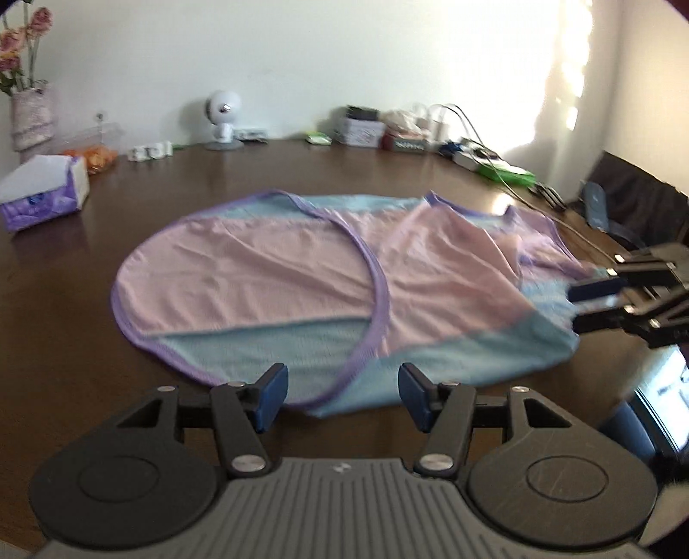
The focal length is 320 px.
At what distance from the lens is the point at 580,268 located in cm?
31.9

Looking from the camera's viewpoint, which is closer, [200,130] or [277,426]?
[277,426]

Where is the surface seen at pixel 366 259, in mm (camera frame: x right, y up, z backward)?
(21, 27, -284)

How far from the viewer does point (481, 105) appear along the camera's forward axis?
77.9cm

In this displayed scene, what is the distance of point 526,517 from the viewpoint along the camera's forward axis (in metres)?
0.039

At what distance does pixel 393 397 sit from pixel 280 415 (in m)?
0.065

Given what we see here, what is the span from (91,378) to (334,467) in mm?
184

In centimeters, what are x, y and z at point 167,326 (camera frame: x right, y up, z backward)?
(-12.0, -2.5, -19.5)

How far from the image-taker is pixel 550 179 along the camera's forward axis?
1.012m

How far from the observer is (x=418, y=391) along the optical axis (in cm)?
10.5

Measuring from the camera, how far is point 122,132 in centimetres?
56.2

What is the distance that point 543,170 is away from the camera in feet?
3.204

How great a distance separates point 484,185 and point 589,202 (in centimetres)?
22.1

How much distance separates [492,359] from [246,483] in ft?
0.649

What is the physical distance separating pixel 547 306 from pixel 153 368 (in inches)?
12.94

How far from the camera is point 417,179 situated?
1.731ft

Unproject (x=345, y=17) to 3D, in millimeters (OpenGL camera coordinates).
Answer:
(6, 648, -558)

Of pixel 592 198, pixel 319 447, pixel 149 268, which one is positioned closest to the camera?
pixel 319 447

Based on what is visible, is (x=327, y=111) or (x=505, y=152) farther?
(x=505, y=152)

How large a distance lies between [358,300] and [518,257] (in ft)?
0.591

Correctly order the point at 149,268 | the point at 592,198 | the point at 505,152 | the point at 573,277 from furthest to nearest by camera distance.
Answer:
the point at 505,152 > the point at 592,198 > the point at 573,277 > the point at 149,268

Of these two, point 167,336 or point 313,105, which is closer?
point 167,336

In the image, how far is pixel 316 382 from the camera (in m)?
0.180
